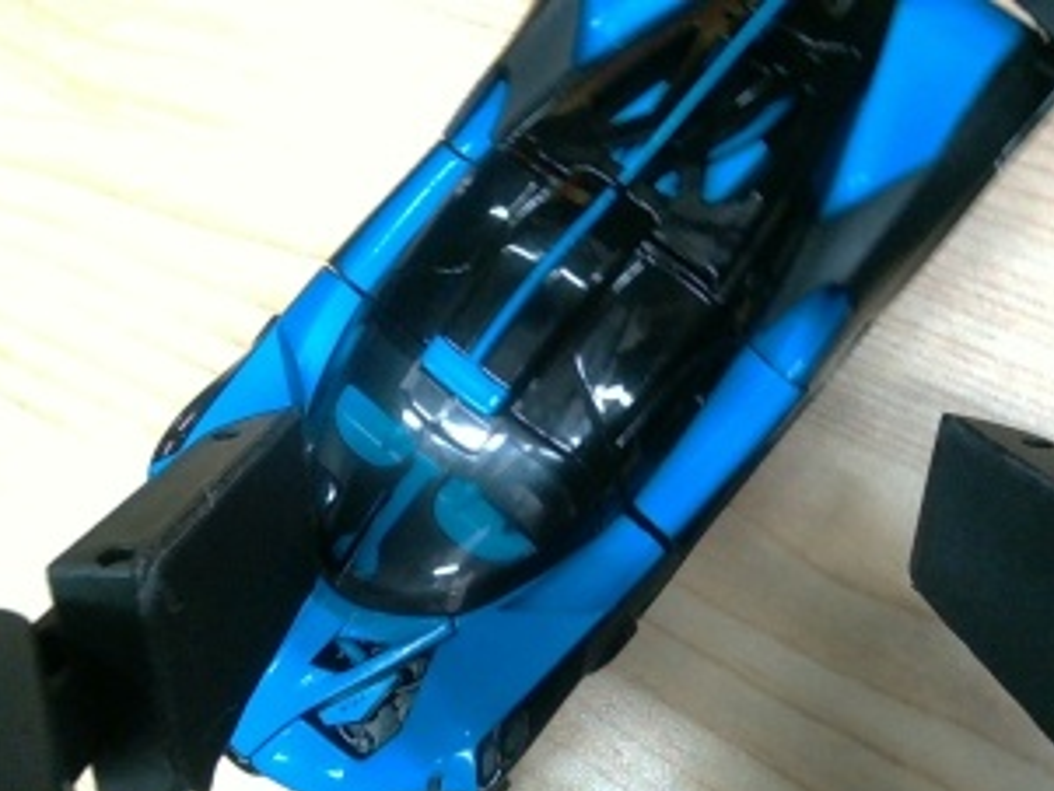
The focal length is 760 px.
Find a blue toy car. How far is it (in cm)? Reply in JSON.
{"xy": [551, 351], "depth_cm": 9.5}
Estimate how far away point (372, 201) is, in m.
0.135
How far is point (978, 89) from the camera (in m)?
0.089
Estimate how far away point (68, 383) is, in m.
0.140
